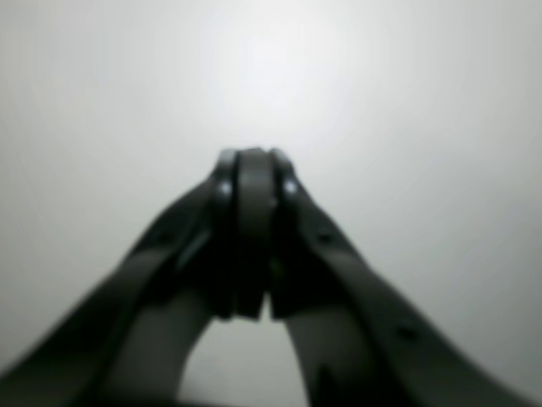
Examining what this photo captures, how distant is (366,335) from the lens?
2.45 inches

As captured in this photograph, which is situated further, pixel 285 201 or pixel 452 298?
pixel 452 298

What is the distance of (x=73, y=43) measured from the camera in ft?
0.739

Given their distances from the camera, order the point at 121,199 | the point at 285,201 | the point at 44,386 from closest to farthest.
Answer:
the point at 44,386, the point at 285,201, the point at 121,199

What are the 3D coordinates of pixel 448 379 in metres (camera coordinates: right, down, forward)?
(0.024, 0.024, 0.055)

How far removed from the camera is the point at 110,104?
0.712ft

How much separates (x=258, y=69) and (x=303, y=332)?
0.174m

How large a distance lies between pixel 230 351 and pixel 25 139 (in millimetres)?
156

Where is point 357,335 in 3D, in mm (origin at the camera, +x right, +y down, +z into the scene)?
(14, 21, 65)

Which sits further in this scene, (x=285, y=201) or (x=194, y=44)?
(x=194, y=44)

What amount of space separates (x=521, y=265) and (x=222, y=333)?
15.8 centimetres

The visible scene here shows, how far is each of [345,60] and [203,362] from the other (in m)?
0.181

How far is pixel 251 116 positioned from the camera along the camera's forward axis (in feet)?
0.727

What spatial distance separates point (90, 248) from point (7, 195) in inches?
2.12

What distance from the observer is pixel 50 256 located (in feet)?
0.643

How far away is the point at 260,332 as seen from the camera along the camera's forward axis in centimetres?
19.8

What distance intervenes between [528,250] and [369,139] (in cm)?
10.1

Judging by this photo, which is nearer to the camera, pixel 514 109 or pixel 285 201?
pixel 285 201

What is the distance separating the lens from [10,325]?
0.187 m

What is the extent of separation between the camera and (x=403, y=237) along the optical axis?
214 millimetres

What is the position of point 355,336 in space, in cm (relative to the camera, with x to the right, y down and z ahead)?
(1.3, 2.1, 6.5)

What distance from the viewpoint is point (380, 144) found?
0.225 m

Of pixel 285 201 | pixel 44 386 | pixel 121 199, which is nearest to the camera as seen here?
pixel 44 386
